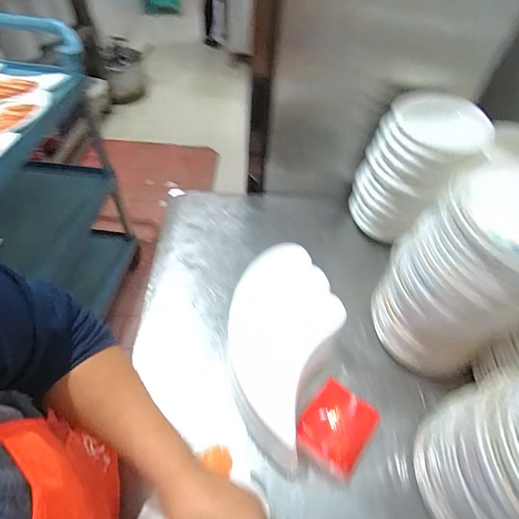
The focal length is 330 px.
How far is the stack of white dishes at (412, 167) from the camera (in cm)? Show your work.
Opposite edges: (475, 104), (356, 225)
True size ~ 36.5 cm
Size in pixels = sqrt((475 - 356)**2 + (225 - 104)**2) = 170 px
Distance from the camera = focal length * true size / size in pixels = 330 * 36.5 / 170 = 70.9 cm
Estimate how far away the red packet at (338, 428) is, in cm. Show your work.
Opposite edges: (360, 396), (314, 461)
True size ~ 11.7 cm
Size in pixels = sqrt((360 - 314)**2 + (461 - 396)**2) = 80 px
Distance from the camera = focal length * true size / size in pixels = 330 * 11.7 / 80 = 48.3 cm
